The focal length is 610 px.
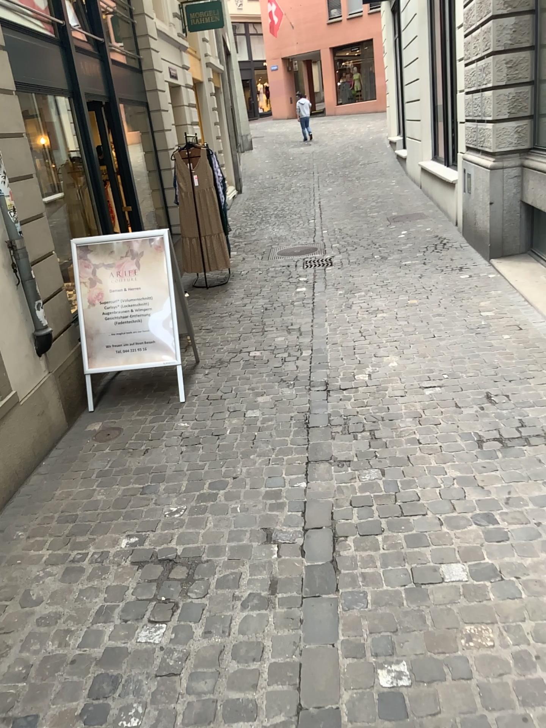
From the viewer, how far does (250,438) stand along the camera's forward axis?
3.43 meters

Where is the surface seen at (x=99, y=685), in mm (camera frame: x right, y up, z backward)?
(-542, -1037, -1912)

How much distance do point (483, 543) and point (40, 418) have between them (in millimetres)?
2428

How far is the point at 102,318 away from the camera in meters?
4.09

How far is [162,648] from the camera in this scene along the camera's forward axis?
2.03 meters

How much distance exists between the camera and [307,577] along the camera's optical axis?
90.0 inches

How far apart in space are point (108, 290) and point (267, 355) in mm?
1293

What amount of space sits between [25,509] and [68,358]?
4.13ft

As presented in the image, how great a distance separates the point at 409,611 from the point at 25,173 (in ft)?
10.0

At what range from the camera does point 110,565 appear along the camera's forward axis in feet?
8.14

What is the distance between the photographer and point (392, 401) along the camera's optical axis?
3.65 m

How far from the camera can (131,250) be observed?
4078 millimetres

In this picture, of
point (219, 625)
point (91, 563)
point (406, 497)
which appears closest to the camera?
point (219, 625)

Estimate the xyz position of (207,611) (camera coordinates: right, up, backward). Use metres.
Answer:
(-0.23, -0.91, -2.17)

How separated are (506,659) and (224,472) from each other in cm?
162

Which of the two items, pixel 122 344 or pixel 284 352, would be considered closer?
pixel 122 344

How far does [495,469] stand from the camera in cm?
281

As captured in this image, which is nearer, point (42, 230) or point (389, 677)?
point (389, 677)

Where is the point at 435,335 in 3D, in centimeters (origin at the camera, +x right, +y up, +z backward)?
(125, 16, -463)

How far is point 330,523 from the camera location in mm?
2584

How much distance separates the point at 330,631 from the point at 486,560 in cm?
66

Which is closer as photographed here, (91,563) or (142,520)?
(91,563)

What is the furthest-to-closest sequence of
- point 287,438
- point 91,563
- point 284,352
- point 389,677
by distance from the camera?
point 284,352 > point 287,438 > point 91,563 > point 389,677
